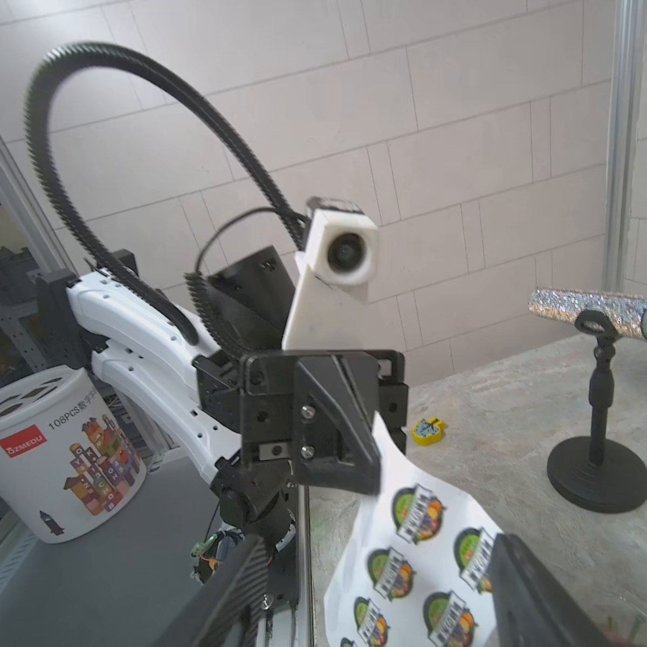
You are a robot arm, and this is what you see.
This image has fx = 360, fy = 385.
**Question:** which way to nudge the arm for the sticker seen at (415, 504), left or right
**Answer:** right

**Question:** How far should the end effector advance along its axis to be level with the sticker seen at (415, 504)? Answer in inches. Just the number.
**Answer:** 1.0

